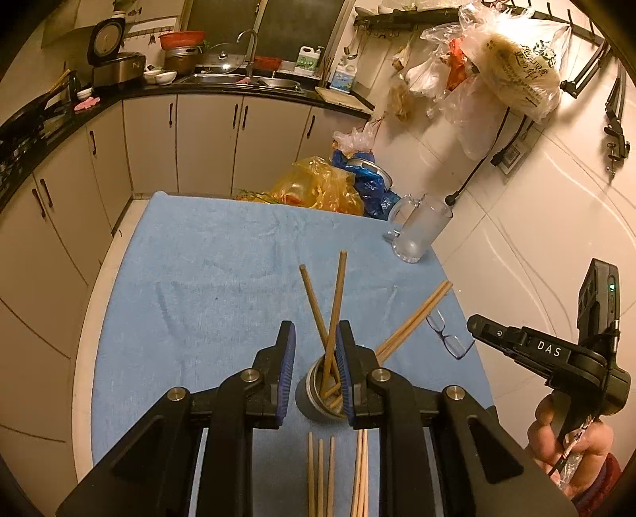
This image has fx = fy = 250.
I want the depth gap: how far behind the spot at [351, 353] is the spot at [316, 165], in centimetres? In this image, the spot at [316, 165] is behind the spot at [351, 353] by roughly 59.9 cm.
Tell me how far into the scene the spot at [516, 297] sits, measured from the camera. In centimetres, please. From where the picture was taken, the spot at [516, 297] is about 45.1 cm away.
Need to know how much deeper the spot at [158, 154] is than the spot at [177, 315]. In centimetres, please. The difference in camera distance, the spot at [158, 154] minus the spot at [177, 315], is 79.8 cm.
Which one is closer up, the spot at [342, 465] or the spot at [488, 198]? Between the spot at [342, 465] and the spot at [488, 198], the one more in the foreground is the spot at [342, 465].
From the spot at [342, 465], how far is the spot at [351, 353], in centimetres? A straight line from the spot at [342, 465] to the spot at [351, 353] would be 27.5 cm long.
Between the spot at [516, 297] and the spot at [158, 154], how far is it, in centimetres? The spot at [158, 154] and the spot at [516, 297] sit about 171.7 cm from each other.
Taking depth into account, what's the distance between the spot at [488, 198] and the spot at [177, 315], in centimetres? The distance of the spot at [488, 198] from the spot at [177, 315] is about 76.3 cm.
